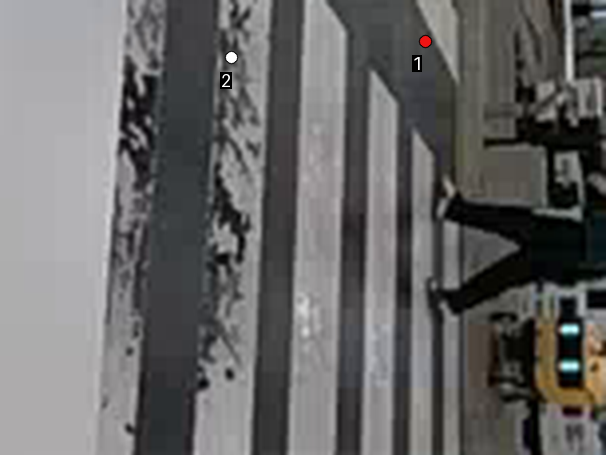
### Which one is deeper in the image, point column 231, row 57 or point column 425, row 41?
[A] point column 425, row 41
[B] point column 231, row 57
A

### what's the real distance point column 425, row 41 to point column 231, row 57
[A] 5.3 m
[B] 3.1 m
B

